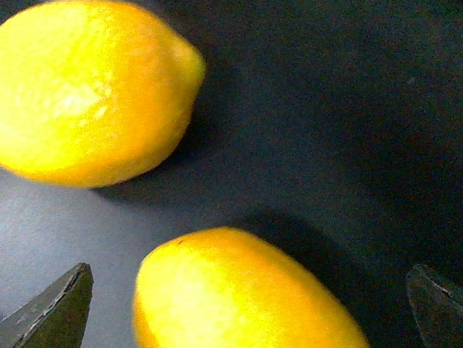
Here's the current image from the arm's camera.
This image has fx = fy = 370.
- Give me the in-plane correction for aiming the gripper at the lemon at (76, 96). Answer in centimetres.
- left by 4.9 cm, then up by 4.1 cm
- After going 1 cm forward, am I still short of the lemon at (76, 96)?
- yep
